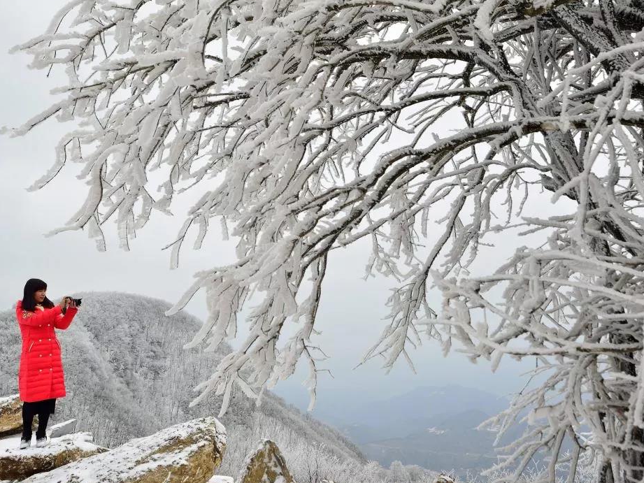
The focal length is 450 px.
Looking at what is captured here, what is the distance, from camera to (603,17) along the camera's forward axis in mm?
2123

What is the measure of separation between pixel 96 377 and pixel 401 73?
421 inches

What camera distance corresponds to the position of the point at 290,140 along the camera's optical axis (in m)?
1.87

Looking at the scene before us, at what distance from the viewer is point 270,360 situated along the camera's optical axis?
2231 mm

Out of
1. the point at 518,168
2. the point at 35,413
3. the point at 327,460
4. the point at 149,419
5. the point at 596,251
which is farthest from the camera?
the point at 149,419

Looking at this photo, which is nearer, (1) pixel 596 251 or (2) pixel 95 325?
(1) pixel 596 251

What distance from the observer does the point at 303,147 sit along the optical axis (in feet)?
6.78

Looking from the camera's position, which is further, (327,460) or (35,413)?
(327,460)

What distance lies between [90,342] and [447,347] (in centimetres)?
1151

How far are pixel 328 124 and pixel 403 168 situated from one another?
415 mm

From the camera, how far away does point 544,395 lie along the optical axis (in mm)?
2150

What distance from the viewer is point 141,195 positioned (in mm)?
2066

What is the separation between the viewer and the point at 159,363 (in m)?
13.4

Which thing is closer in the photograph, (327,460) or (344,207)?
(344,207)

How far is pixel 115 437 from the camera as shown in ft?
29.2

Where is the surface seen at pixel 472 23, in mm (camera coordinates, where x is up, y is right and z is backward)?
(972, 669, -1992)

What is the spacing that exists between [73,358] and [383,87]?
1076 cm

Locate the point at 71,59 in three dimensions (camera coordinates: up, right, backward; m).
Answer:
(0.90, -1.23, -2.19)

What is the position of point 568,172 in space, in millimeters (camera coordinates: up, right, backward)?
(394, 1403, -2550)

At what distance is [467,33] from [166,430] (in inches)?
181

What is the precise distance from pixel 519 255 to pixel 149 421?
1026cm

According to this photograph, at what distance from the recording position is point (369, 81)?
10.1ft

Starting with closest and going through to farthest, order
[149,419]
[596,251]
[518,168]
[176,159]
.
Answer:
[176,159] < [596,251] < [518,168] < [149,419]
